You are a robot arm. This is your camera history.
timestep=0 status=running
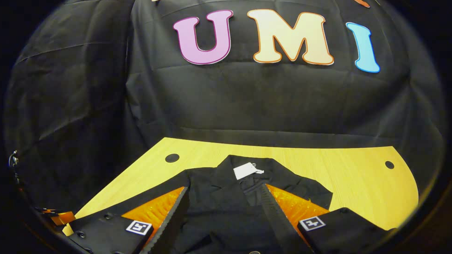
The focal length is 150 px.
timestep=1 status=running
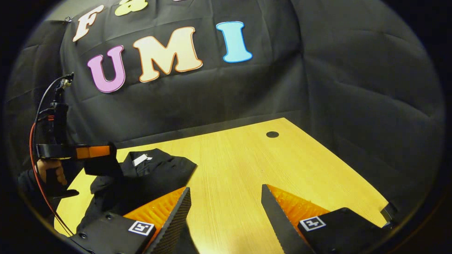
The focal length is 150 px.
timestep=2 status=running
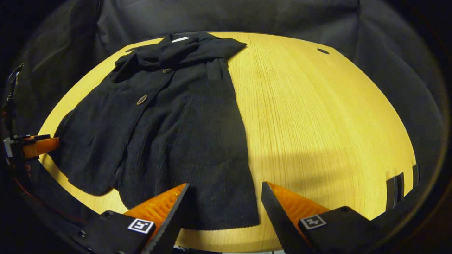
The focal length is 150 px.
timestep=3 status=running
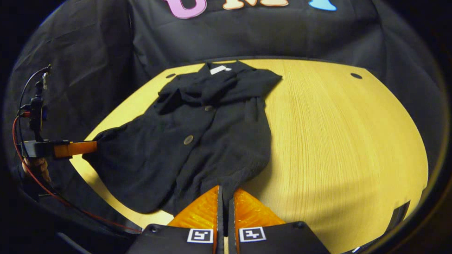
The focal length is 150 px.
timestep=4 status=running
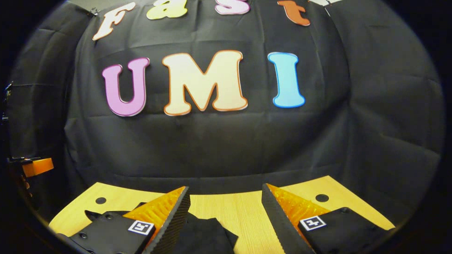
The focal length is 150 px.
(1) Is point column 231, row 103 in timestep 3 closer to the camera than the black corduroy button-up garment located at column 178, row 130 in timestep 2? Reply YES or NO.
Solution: NO.
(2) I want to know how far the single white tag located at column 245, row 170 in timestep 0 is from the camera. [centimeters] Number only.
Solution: 43.3
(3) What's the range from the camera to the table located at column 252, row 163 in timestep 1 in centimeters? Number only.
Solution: 46.5
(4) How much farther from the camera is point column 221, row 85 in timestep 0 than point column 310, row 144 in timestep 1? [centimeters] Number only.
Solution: 19.3
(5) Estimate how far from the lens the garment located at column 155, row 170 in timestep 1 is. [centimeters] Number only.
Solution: 47.9
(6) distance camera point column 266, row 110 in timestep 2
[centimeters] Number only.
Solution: 22.8
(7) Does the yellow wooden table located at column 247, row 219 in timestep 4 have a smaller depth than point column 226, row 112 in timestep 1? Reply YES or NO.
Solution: YES.
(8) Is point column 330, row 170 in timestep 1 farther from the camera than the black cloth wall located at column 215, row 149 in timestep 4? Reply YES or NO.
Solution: NO.
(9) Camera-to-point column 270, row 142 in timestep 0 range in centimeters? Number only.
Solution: 75.2
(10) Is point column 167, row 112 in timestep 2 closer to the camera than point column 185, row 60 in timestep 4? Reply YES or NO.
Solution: YES.
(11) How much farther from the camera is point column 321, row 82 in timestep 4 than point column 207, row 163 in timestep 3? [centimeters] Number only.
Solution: 39.6
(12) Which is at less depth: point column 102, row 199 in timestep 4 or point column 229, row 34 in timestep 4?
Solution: point column 102, row 199 in timestep 4
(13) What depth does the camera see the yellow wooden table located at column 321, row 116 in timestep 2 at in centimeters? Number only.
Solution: 21.9
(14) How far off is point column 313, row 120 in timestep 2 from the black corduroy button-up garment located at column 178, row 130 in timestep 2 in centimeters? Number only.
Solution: 20.4
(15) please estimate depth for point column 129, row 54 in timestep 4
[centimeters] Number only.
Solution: 55.5
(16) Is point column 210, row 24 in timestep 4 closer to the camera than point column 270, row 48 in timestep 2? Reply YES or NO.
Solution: NO.
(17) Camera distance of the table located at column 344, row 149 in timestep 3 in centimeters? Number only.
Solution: 20.7
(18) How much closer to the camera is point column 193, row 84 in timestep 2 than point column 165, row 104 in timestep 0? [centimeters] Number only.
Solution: 54.3
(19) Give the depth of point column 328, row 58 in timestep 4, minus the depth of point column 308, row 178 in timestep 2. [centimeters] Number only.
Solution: 46.3
